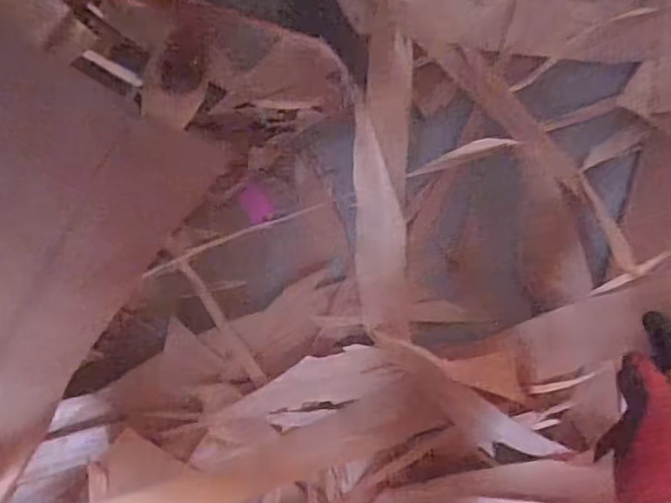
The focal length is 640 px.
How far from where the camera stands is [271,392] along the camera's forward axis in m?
0.729

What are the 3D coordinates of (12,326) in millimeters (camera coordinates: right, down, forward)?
(-283, 66, 576)

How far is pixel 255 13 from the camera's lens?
69.2cm

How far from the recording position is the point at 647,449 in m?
0.442

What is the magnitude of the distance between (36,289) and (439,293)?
40.6cm

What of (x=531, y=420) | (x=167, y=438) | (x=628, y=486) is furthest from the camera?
(x=167, y=438)

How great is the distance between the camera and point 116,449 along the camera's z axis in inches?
28.48

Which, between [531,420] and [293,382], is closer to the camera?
[531,420]

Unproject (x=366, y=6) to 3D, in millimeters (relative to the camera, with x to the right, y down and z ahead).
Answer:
(32, -250, 653)

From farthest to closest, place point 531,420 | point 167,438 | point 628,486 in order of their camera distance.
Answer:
point 167,438 → point 531,420 → point 628,486

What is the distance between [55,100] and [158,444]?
0.380 meters

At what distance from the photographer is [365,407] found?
2.401 feet

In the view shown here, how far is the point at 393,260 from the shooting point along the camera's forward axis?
0.688 meters

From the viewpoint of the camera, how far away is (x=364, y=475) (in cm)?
74.3

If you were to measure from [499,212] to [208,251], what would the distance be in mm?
329

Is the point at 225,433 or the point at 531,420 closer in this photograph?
the point at 531,420

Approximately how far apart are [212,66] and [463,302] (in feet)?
1.253

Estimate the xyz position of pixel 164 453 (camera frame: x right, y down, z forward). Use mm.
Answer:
(-191, 226, 726)

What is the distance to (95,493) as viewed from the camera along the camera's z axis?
0.714m

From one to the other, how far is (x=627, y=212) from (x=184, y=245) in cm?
48.4

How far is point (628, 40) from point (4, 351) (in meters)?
0.690

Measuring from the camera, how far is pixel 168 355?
0.728m

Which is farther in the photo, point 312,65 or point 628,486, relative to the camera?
point 312,65
